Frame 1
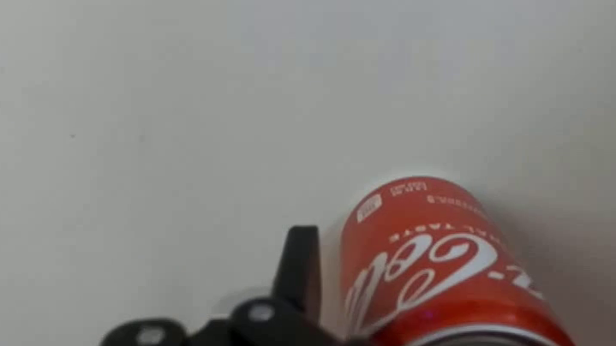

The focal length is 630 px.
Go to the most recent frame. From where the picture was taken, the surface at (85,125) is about 22cm away.
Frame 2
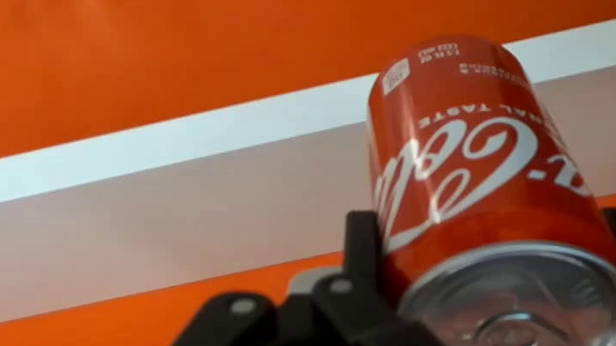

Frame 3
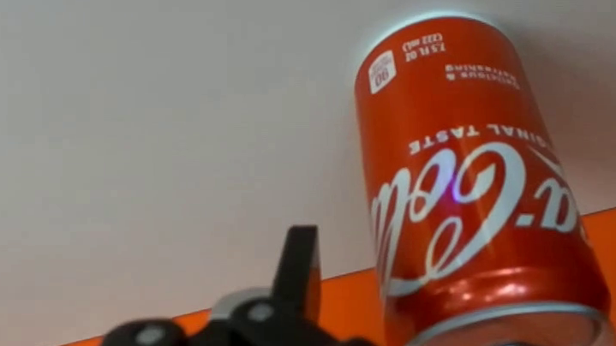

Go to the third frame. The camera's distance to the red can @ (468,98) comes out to 17cm.
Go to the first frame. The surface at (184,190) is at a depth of 23cm.
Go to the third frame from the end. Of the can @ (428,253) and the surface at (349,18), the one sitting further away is the surface at (349,18).
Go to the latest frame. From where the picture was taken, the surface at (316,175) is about 25cm away.
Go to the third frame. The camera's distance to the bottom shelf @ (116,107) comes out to 22cm.
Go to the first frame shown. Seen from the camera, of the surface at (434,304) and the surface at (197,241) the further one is the surface at (197,241).
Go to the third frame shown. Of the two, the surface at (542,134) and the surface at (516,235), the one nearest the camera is the surface at (516,235).
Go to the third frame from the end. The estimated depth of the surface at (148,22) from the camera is 21cm.
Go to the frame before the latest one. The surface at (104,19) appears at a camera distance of 68cm.
